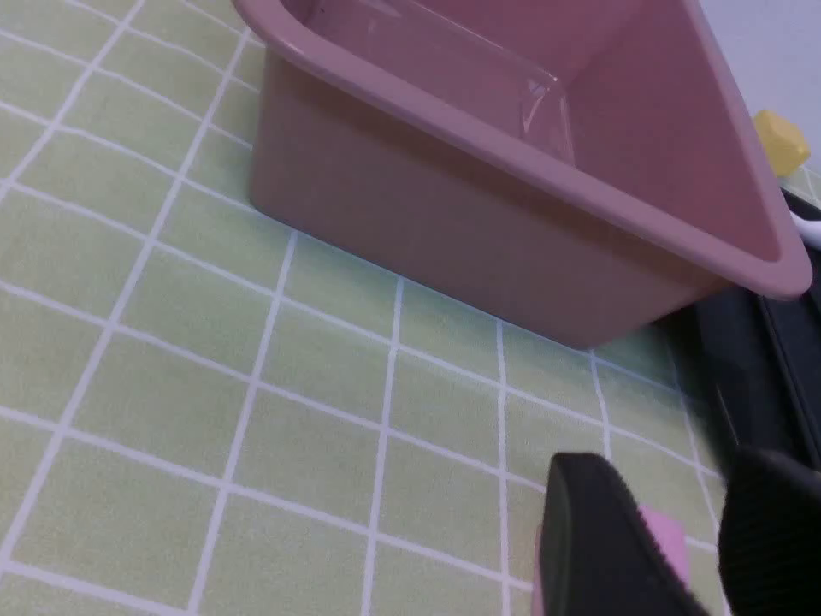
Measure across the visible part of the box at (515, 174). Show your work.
True span ≈ 21.3 cm
Edge pixels: (251, 174), (773, 174)
Apparent span = 773 − 251 = 522 px
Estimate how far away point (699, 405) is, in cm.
35.2
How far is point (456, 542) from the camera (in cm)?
24.6
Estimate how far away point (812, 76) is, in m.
0.579
